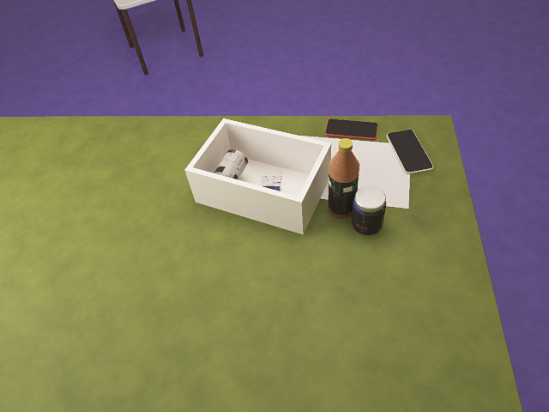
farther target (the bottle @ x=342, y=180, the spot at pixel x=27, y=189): The spot at pixel x=27, y=189
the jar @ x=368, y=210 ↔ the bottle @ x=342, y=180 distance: 0.087m
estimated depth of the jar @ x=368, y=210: 0.984m
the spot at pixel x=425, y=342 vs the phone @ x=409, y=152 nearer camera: The spot at pixel x=425, y=342
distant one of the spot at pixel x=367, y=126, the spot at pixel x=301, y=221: The spot at pixel x=367, y=126
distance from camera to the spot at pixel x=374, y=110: 2.469m
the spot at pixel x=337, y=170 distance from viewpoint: 0.974m
